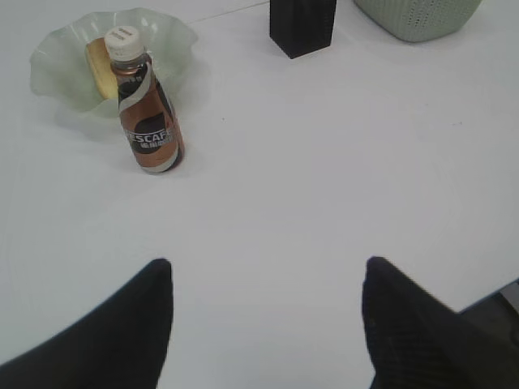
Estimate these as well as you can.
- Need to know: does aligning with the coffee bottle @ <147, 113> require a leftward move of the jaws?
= yes
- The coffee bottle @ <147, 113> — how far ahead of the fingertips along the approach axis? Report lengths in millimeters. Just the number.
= 289
